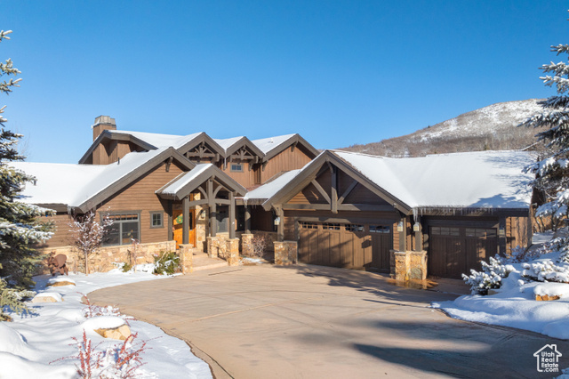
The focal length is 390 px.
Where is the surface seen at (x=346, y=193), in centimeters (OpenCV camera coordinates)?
(264, 17, 1681)

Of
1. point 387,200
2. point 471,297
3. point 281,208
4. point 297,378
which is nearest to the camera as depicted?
point 297,378

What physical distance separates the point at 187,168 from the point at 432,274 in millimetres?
11893

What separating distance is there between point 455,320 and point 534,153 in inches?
433

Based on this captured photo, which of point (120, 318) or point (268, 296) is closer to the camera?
point (120, 318)

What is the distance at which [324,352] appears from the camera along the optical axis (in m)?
6.93

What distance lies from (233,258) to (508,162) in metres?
12.4

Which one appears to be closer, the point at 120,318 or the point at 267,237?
the point at 120,318

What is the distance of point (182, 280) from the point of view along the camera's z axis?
14906mm

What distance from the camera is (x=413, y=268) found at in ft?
49.4

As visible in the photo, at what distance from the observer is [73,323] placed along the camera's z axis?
24.2 ft

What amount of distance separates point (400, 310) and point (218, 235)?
11.9 m

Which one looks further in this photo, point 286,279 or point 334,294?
point 286,279

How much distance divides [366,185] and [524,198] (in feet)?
17.4

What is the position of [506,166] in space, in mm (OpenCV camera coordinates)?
(8646, -884, 15352)

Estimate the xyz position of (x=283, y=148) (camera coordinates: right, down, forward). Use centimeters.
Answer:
(-9, -275, 2623)

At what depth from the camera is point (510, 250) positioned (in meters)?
13.4

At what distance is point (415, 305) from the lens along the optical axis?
1081 centimetres

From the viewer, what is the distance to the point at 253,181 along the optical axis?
25.5m

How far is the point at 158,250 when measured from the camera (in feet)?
57.7

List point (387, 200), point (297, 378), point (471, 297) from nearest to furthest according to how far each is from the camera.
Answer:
point (297, 378) < point (471, 297) < point (387, 200)

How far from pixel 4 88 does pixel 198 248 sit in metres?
14.8

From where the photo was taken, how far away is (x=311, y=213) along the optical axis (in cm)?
1855
